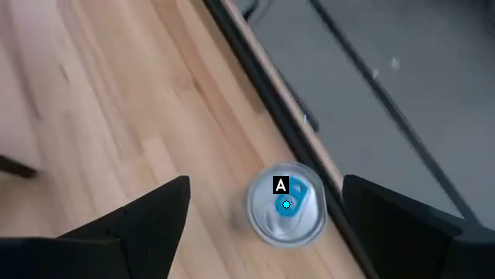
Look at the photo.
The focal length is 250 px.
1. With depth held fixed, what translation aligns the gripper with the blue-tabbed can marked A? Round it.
right: 2 centimeters and down: 4 centimeters
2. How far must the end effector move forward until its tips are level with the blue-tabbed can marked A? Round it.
4 centimeters
